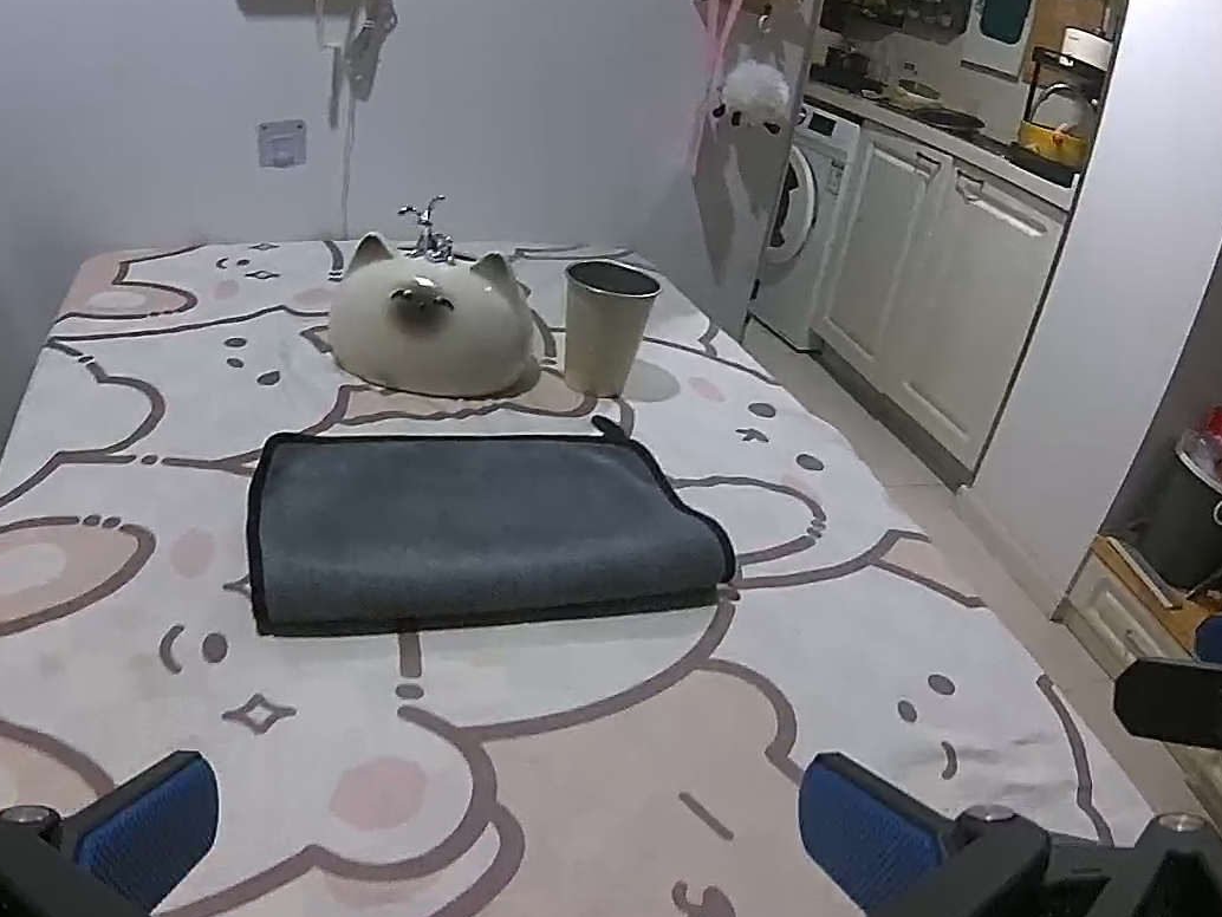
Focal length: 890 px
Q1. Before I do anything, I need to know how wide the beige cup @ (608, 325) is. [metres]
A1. Roughly 0.068 m

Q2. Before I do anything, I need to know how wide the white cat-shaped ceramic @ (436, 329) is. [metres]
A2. Roughly 0.129 m

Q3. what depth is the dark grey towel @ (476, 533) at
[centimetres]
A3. Roughly 56.3 cm

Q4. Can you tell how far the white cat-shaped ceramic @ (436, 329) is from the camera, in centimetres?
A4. Roughly 69.8 cm

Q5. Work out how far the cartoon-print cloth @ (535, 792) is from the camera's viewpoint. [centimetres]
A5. Roughly 42.6 cm

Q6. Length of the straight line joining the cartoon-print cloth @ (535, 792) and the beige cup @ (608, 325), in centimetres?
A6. Roughly 43.7 cm

